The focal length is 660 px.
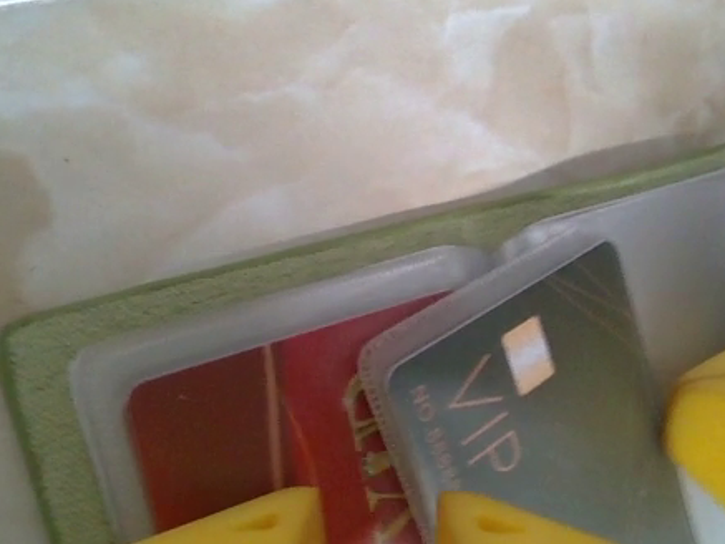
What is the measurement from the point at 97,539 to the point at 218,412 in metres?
0.02

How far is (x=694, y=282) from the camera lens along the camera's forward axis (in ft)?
0.43

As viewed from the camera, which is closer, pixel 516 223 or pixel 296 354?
pixel 296 354

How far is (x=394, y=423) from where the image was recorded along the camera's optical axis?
0.09 meters

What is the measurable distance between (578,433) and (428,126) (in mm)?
58

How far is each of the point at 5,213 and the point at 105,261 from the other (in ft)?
0.04

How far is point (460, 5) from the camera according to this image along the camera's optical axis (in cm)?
11.6

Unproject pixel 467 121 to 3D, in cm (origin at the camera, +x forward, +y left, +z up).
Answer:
(11.8, -1.9, 2.7)

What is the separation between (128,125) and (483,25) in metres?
0.07

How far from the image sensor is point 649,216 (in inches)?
4.92

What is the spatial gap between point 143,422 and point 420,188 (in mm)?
58

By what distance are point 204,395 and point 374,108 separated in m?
0.05

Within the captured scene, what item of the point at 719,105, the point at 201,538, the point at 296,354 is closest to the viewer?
the point at 201,538

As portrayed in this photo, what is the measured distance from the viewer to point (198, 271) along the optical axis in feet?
0.31

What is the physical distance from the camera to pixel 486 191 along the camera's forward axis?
0.12 metres

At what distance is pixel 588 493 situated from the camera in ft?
0.35

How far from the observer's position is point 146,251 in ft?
0.30

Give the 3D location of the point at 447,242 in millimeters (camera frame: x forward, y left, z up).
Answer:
(116, -15, 5)

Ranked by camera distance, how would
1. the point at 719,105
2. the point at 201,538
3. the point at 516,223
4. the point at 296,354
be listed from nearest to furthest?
the point at 201,538 < the point at 296,354 < the point at 516,223 < the point at 719,105

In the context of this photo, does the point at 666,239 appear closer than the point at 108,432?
No

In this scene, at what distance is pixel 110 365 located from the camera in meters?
0.09

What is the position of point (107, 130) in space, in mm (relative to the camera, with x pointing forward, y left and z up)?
(87, 34, 19)

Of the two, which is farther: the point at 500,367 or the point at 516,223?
the point at 516,223
